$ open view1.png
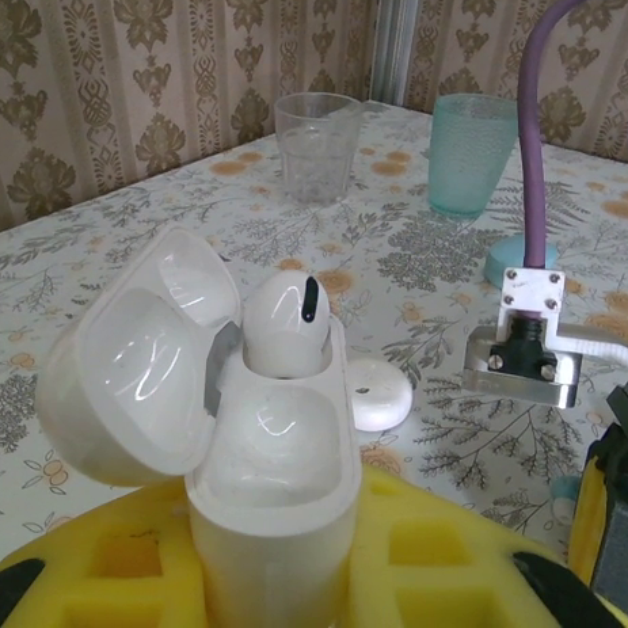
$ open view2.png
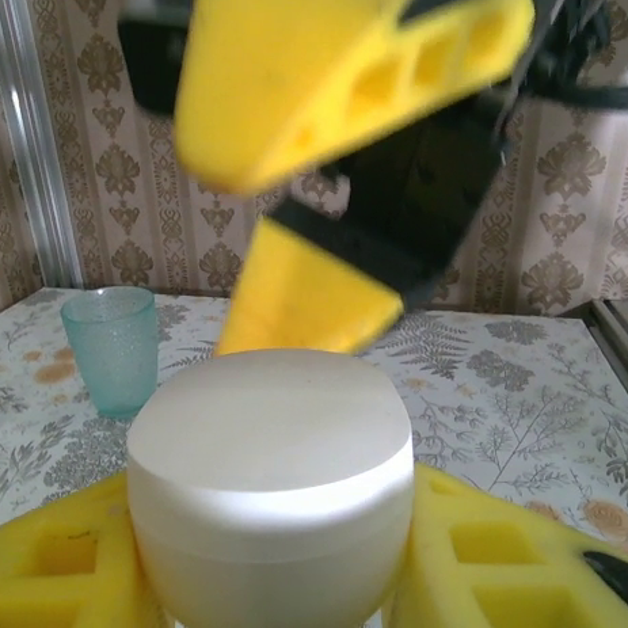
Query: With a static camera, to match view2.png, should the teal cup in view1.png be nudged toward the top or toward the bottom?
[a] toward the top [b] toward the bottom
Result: b
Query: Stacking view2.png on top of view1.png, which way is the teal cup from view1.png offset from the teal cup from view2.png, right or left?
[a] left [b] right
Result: b
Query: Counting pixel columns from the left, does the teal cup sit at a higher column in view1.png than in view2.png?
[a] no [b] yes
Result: b
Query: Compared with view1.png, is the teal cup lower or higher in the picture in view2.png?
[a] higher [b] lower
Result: b
